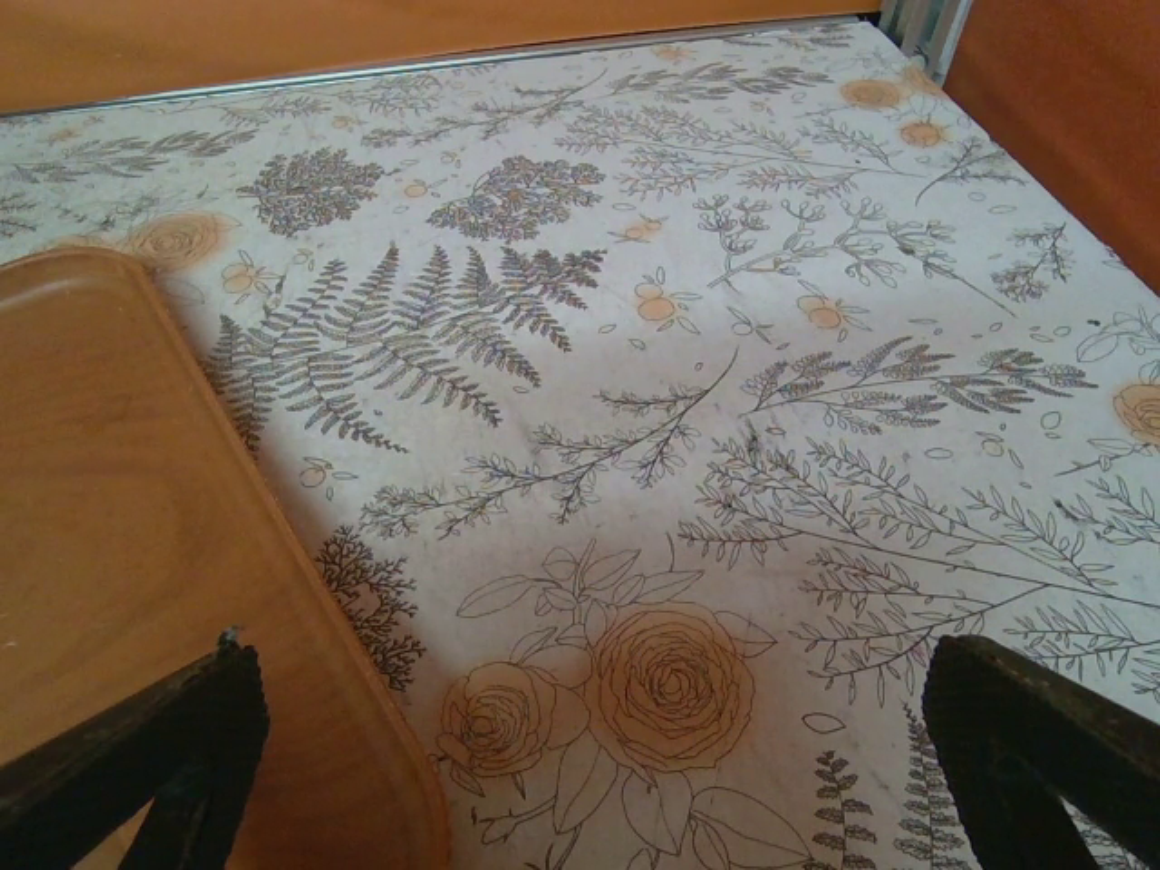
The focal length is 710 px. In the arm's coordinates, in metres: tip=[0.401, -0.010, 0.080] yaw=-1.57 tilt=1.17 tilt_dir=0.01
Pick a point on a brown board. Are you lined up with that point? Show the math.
Brown board: pixel (147, 539)
Spot straight below the gripper: (601, 805)
Offset right in the image ≈ -0.122 m
Offset up in the image ≈ 0.064 m
Image right, in the arm's axes = (cos(yaw), sin(yaw)) = (cos(-1.57), sin(-1.57)) = (0.001, -1.000)
Image up, in the arm's axes = (-sin(yaw), cos(yaw)) = (1.000, 0.001)
Move = offset right * image right + offset up * image up = -0.122 * (0.001, -1.000) + 0.064 * (1.000, 0.001) = (0.064, 0.122) m
Target = tip + move = (0.401, -0.010) + (0.064, 0.122) = (0.465, 0.112) m
Length of the move = sqrt(0.064^2 + 0.122^2) = 0.138 m
Lined up (within 0.02 m)? 0.138 >= 0.02, so no
